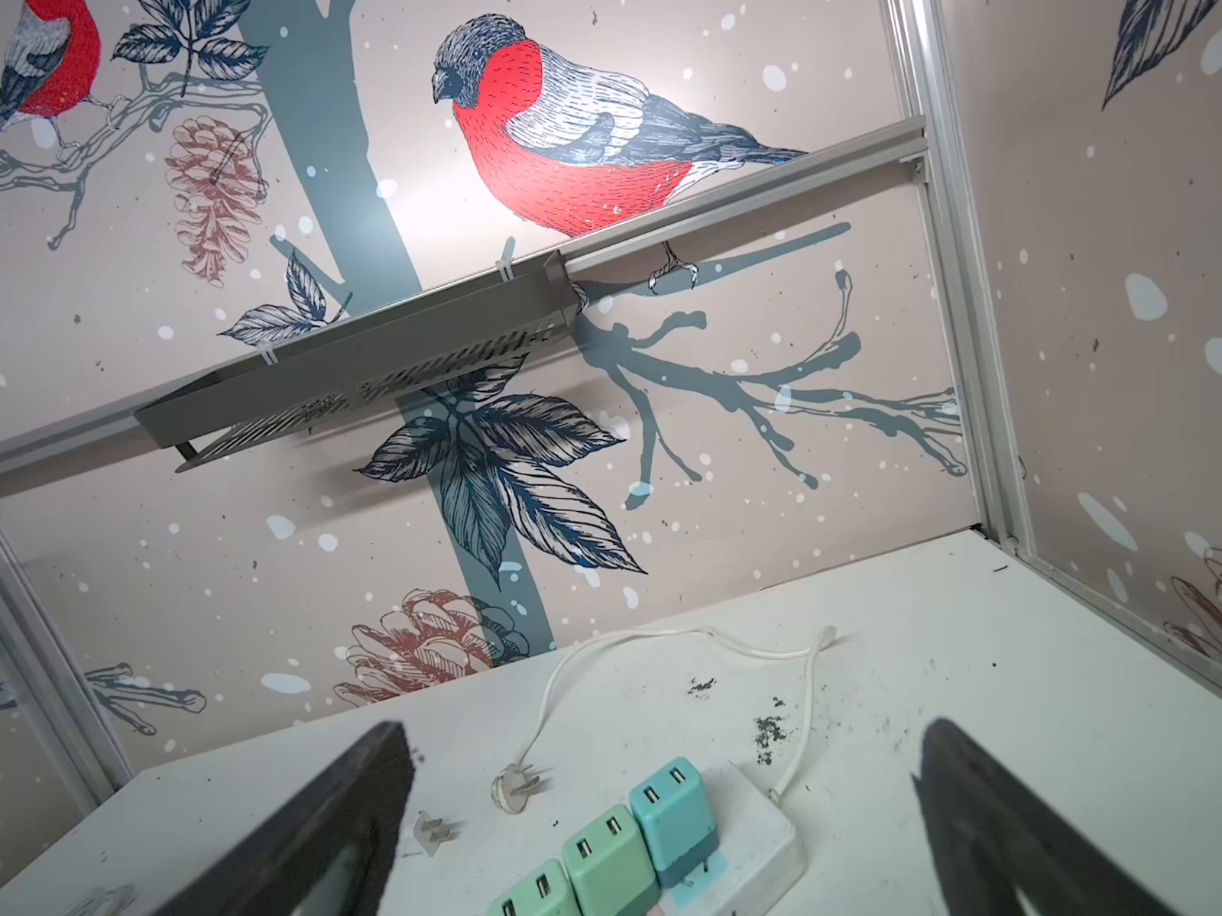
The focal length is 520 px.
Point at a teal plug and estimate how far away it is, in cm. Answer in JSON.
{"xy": [669, 800], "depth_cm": 29.0}
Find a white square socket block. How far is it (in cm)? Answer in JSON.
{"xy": [745, 876], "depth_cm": 28.7}
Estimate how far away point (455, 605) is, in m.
0.67
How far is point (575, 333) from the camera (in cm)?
61.1
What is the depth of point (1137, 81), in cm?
31.1
